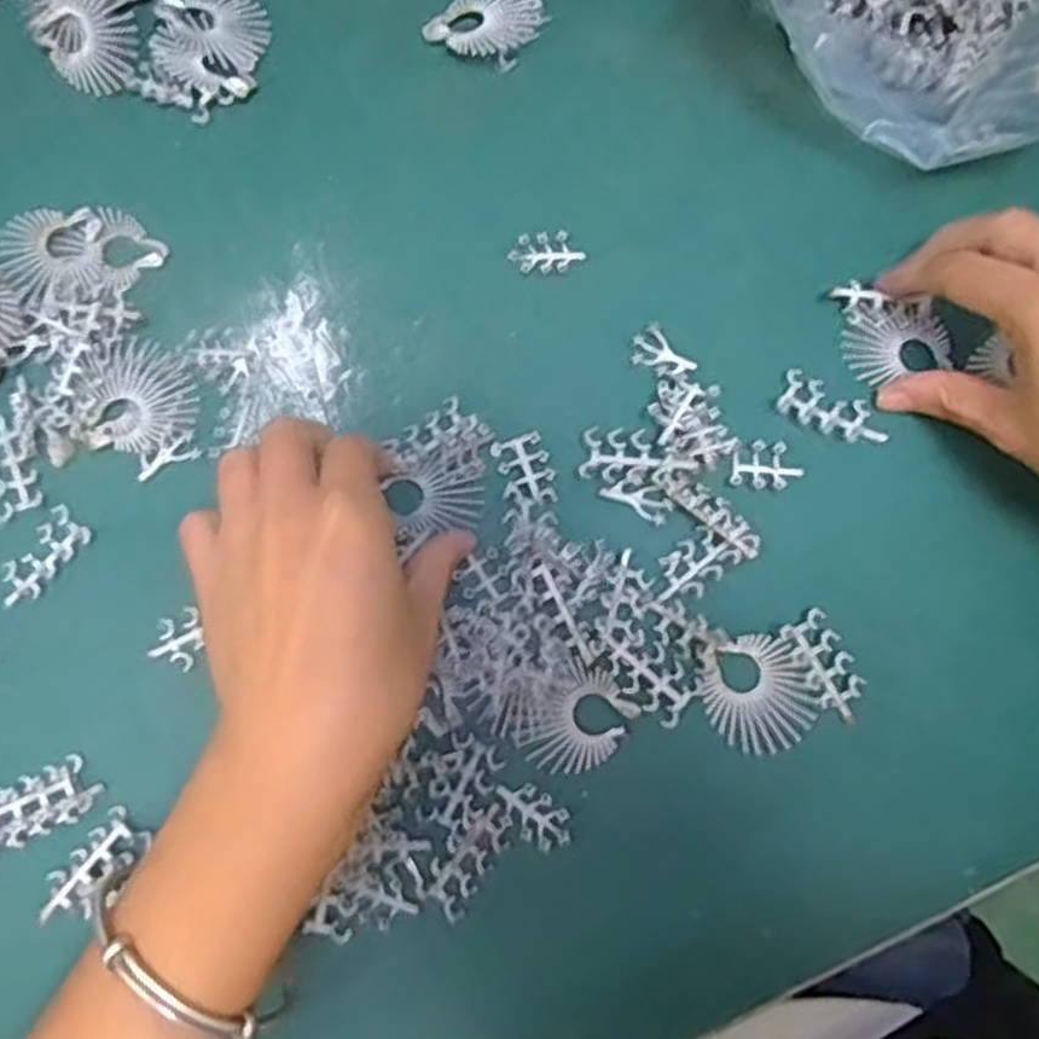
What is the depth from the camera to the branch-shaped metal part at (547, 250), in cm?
37.7
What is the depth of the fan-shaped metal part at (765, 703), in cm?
33.8
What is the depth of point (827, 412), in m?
0.359
